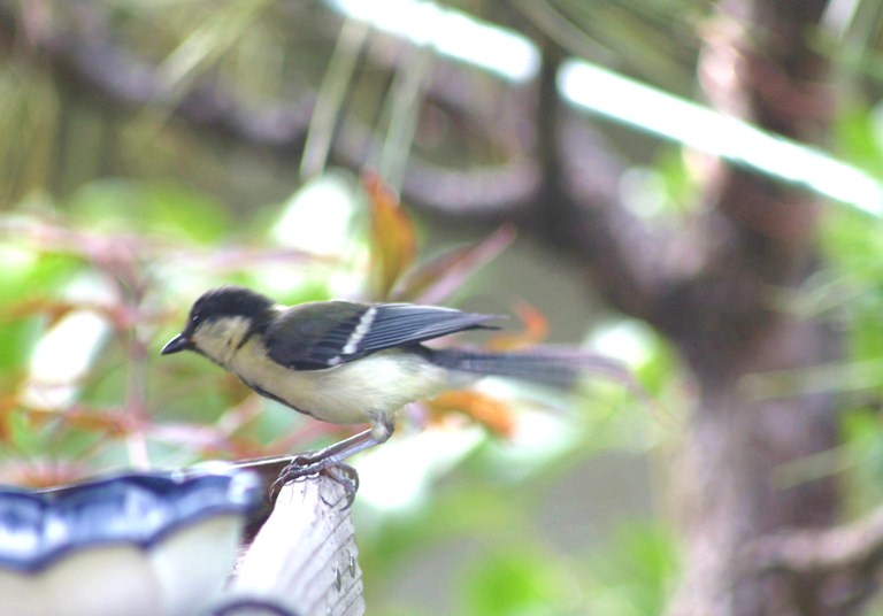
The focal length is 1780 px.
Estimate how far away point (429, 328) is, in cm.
51.4
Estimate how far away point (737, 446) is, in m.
0.693
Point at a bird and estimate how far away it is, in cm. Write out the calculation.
Location: (354, 359)
Edges: (168, 345), (616, 372)
Size in the image = √((616 - 168)² + (372 - 345)²) = 449 px
Physical size ≈ 13.3 cm
Depth = focal length × physical size / size in the image = 1780 × 13.3 / 449 = 52.7 cm
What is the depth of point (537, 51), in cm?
55.7
